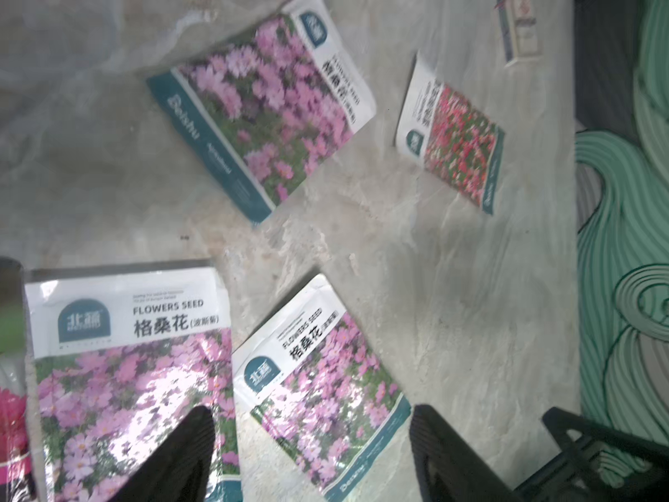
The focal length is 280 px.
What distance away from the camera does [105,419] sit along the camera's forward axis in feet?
0.54

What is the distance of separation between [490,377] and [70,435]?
435 millimetres

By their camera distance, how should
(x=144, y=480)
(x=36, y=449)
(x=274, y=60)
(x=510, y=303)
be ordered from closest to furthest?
(x=144, y=480), (x=36, y=449), (x=274, y=60), (x=510, y=303)

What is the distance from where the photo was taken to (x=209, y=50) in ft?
0.68

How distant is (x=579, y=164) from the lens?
55.6 cm

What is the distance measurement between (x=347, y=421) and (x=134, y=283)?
0.21 metres

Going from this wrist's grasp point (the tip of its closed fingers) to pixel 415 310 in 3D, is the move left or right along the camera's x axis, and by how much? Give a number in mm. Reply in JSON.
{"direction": "right", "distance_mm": 95}

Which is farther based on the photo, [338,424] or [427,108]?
[427,108]

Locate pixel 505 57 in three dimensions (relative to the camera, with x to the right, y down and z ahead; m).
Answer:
(0.225, -0.240, 0.398)

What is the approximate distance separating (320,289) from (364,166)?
0.12m

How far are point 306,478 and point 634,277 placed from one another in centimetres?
60.0

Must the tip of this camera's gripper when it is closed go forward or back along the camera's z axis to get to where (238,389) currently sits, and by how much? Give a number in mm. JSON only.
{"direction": "forward", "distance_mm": 120}

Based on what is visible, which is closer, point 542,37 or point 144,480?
point 144,480

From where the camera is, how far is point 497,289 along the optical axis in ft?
1.29

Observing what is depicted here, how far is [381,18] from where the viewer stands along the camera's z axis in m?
0.29

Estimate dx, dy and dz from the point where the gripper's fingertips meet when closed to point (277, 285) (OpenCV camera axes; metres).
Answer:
(-0.041, -0.025, 0.136)

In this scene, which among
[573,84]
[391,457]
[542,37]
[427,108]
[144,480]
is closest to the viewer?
[144,480]

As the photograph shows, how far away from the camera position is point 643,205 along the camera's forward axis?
19.48 inches

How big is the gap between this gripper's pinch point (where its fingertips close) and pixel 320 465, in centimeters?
20.2

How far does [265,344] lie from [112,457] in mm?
117

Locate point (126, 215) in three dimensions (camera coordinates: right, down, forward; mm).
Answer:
(-140, -22, 178)

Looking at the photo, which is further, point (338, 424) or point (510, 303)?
point (510, 303)

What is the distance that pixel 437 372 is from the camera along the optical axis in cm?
33.1

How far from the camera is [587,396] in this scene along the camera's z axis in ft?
1.87

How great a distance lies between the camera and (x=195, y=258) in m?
0.20

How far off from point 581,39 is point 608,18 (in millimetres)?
35

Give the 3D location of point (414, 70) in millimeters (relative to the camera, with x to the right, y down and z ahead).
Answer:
(84, -181, 313)
